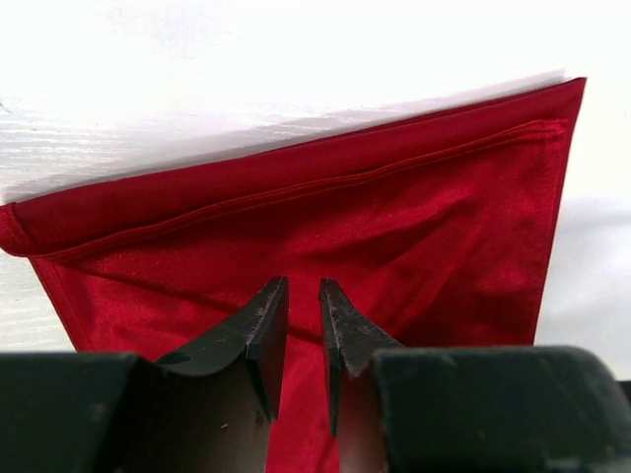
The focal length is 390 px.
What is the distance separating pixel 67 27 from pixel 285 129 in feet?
0.243

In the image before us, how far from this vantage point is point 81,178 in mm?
132

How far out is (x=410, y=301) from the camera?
0.695 ft

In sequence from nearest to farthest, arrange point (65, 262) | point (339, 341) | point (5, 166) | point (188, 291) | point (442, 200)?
point (339, 341), point (5, 166), point (65, 262), point (188, 291), point (442, 200)

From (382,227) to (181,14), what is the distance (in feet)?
0.380

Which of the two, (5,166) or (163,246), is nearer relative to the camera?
(5,166)

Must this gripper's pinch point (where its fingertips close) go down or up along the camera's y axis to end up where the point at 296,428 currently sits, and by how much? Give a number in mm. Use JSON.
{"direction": "down", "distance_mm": 93}

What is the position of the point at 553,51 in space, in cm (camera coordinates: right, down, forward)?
(10.9, -8.8, 17.6)

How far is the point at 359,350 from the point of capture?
78 millimetres

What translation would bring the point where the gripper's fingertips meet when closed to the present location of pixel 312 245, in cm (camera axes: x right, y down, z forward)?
(0.3, -1.4, 2.7)

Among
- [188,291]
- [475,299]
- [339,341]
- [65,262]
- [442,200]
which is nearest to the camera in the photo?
[339,341]

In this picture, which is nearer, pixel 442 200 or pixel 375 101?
pixel 375 101

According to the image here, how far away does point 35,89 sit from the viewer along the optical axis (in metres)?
0.117

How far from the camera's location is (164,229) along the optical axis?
152mm

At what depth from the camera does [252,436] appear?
0.259ft

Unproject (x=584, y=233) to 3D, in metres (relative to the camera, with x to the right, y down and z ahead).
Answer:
(0.170, -0.006, 0.244)

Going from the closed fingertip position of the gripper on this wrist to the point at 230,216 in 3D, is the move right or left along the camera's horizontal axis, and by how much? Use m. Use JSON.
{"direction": "left", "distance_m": 0.030}

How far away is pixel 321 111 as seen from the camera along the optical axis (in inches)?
5.94

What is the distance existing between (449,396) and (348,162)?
0.459 feet

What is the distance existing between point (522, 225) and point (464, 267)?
4.0 cm

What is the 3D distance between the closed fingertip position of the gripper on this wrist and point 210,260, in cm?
4.4

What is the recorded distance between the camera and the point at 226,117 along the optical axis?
140 mm

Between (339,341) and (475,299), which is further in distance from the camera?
(475,299)

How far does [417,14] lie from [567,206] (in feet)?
0.497

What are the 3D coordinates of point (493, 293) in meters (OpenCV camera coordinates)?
(0.105, 0.030, 0.229)

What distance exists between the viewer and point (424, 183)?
181 millimetres

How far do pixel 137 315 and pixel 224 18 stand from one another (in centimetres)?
12.0
